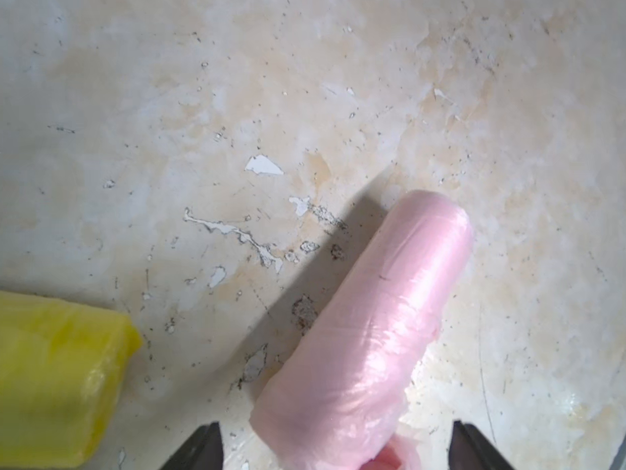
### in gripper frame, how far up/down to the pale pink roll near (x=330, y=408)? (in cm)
2.6 centimetres down.

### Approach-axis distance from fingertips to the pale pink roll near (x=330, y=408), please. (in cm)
3.2 centimetres forward.

